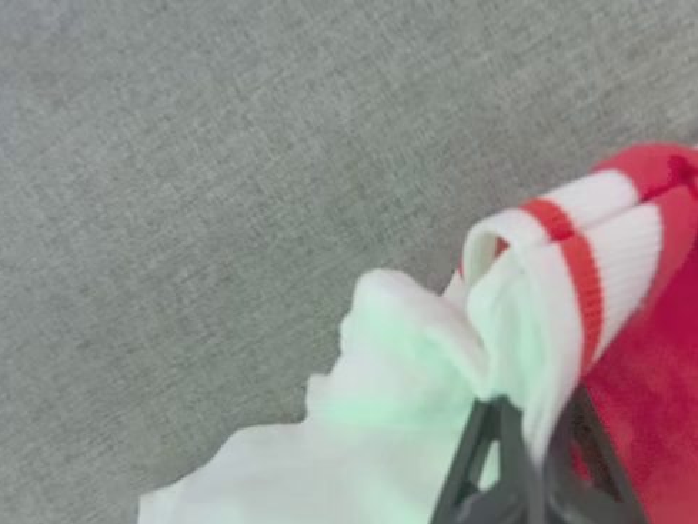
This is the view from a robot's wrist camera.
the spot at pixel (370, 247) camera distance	6 inches
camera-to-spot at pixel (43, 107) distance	8 inches
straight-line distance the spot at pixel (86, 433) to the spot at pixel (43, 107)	3 inches
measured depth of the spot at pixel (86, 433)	8 inches
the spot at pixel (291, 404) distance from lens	7 inches
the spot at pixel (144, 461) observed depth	7 inches
